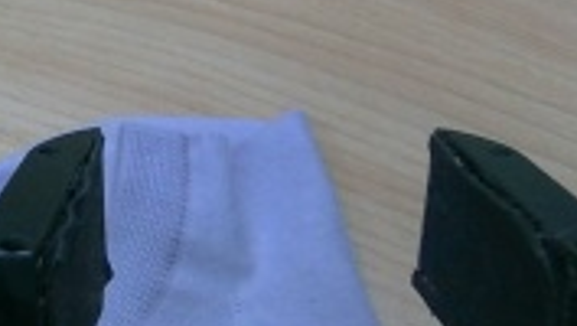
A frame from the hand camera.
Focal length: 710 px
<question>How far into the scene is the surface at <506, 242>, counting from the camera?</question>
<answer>8.4 centimeters</answer>
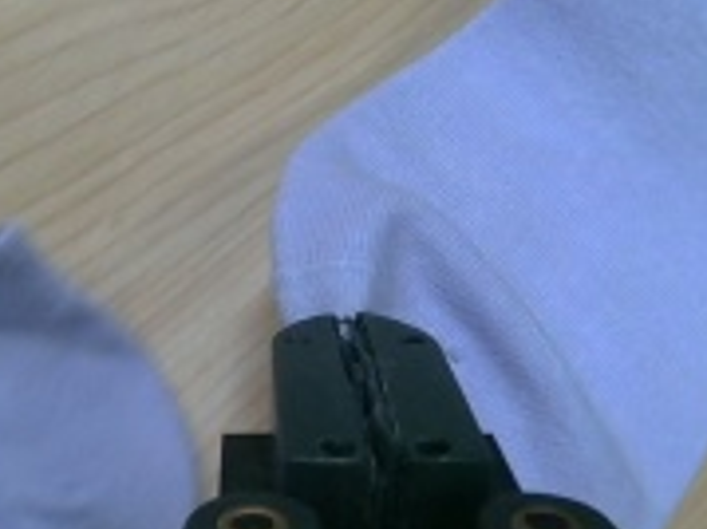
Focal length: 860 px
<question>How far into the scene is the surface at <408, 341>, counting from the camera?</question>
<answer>10.5 centimeters</answer>
